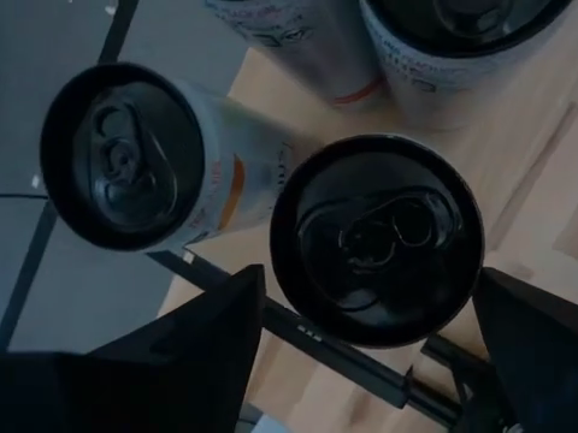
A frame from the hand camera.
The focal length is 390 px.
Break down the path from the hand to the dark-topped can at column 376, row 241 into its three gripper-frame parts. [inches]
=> Left 0.1 inches; up 0.5 inches; forward 0.1 inches
